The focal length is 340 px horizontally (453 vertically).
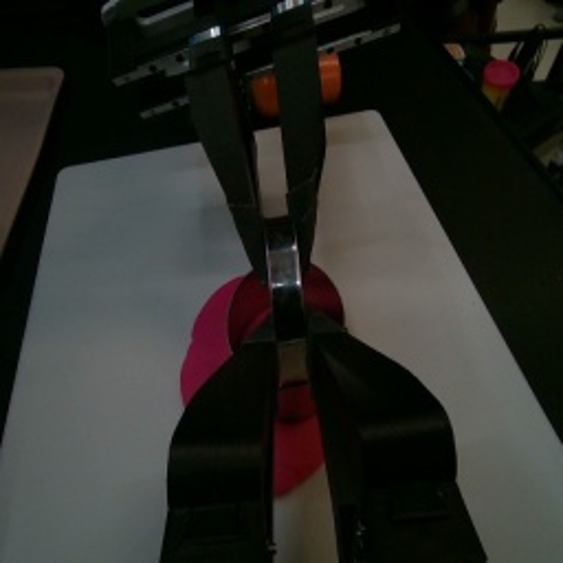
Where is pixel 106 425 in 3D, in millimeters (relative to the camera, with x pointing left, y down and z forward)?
(78, 46, 150)

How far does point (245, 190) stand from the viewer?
14.6 cm

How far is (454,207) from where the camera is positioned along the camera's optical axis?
21.4 centimetres

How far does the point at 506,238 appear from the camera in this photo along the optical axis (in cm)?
20.4

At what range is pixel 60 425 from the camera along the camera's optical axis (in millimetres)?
150

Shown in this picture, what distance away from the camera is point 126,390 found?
0.157m

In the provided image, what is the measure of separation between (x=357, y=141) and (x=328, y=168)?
3.0 cm

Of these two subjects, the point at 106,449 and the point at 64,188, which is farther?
the point at 64,188

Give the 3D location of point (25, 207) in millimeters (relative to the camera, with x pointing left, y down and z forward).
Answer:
(157, -36, 206)

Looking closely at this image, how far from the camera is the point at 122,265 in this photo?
0.188m

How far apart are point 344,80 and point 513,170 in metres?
0.132

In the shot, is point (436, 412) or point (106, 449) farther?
point (106, 449)

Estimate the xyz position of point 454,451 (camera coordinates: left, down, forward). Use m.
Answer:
(-0.036, 0.026, 0.072)

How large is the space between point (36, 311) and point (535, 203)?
296 mm

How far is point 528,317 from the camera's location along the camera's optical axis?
0.592 feet

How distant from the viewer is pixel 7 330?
170mm

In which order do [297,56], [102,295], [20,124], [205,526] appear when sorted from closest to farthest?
[205,526]
[297,56]
[102,295]
[20,124]

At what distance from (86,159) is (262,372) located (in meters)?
0.195

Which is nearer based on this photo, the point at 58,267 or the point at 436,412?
the point at 436,412

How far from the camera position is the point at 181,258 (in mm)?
191

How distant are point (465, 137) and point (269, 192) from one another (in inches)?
5.78

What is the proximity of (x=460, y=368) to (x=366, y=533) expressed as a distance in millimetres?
116

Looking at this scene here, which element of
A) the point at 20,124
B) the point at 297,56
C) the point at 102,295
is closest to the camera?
the point at 297,56
